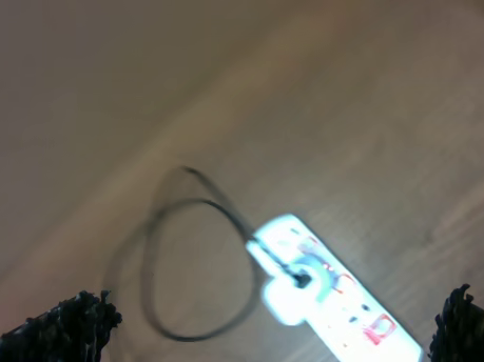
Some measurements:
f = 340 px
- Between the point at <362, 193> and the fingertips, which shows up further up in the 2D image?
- The point at <362, 193>.
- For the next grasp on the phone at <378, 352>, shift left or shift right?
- Right.
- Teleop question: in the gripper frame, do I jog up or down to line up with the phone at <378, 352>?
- Down.
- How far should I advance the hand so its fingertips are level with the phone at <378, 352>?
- 6.3 in.
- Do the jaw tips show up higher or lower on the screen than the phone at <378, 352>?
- Higher.
